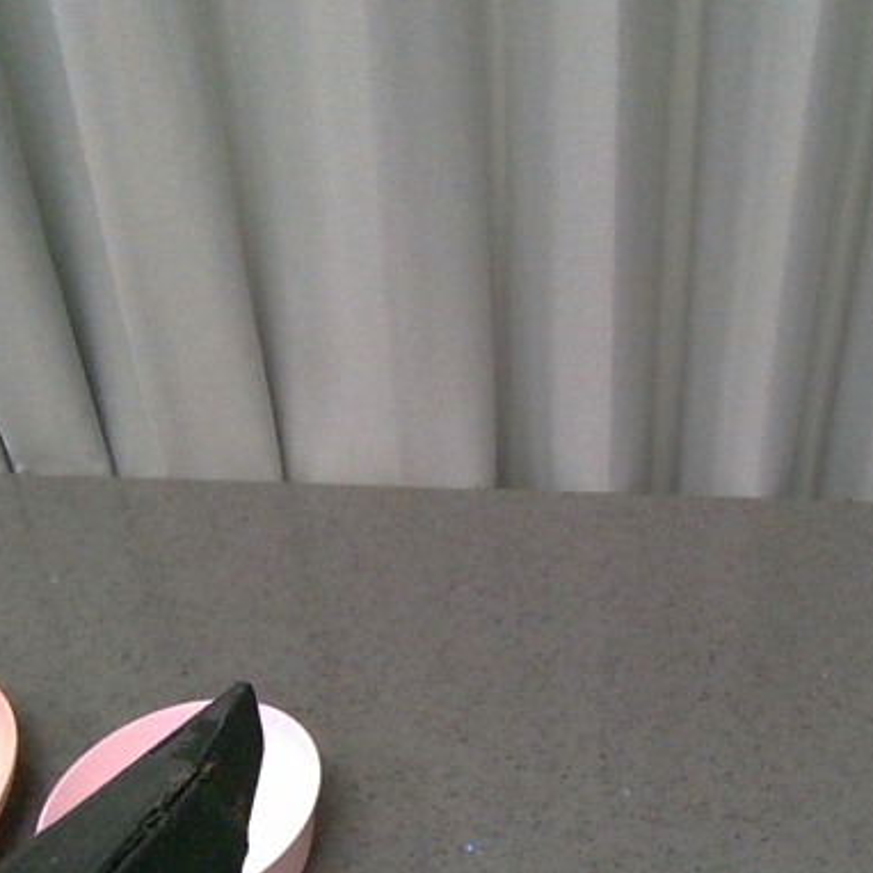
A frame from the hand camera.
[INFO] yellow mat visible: no
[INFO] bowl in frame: yes
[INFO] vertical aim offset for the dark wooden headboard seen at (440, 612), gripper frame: not in view
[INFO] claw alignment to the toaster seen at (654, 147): can't see any toaster
